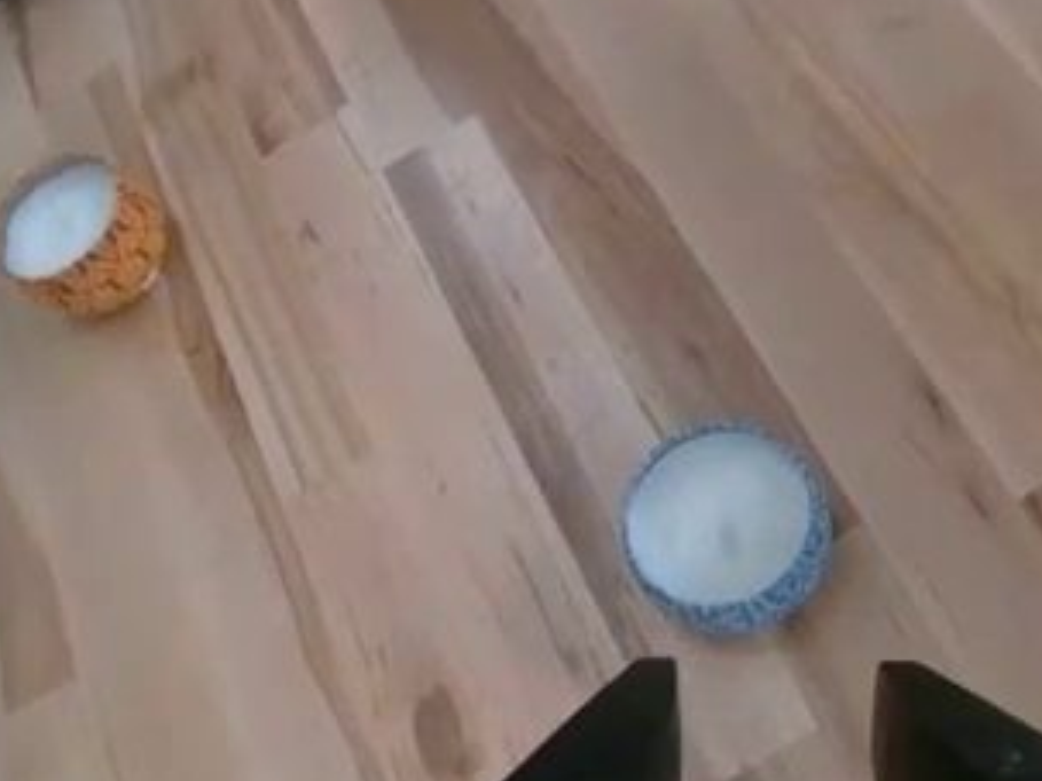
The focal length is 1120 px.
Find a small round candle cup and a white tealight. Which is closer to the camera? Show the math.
Small round candle cup: at (723, 507), depth ~ 33.8 cm
White tealight: at (67, 204), depth ~ 43.6 cm
Comparison: 33.8 < 43.6
Closer to the camera: small round candle cup
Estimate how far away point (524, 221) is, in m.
0.43
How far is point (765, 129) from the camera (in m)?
0.41
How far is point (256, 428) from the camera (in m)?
0.42
